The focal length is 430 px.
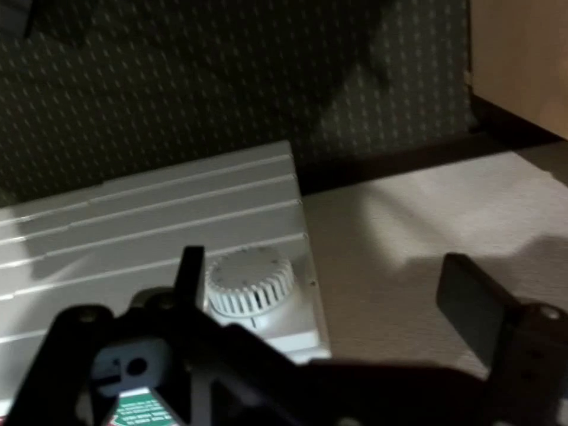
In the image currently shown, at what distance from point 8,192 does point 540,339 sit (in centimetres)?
101.8

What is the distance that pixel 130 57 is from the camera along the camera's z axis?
0.773 m

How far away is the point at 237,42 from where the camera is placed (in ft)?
2.509

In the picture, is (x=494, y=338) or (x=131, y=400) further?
(x=131, y=400)

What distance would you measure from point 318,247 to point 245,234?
0.729 feet

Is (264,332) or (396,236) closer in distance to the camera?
(264,332)

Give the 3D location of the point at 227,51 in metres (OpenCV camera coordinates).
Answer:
(-0.102, -0.289, 0.772)

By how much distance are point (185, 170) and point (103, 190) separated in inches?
5.23

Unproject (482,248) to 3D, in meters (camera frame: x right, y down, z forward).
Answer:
(0.246, 0.045, 0.565)

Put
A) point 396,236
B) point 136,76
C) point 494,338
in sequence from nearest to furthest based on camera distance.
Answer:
1. point 494,338
2. point 396,236
3. point 136,76

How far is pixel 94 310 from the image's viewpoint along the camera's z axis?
0.104 metres

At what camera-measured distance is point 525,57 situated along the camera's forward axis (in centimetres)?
55.4

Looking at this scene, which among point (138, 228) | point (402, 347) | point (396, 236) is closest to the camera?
point (402, 347)

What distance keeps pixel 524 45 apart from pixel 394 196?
0.882 feet

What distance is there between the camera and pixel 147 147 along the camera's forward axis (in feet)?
2.787

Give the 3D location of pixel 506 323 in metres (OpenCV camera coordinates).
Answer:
(0.061, 0.031, 0.125)

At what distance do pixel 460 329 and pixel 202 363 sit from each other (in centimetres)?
9.9

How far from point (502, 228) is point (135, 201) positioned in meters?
0.490

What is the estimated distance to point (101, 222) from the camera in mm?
551

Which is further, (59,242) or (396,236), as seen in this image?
(396,236)

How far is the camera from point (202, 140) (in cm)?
84.7

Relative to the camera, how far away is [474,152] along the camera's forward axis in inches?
31.30

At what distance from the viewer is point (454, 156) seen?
2.630 feet
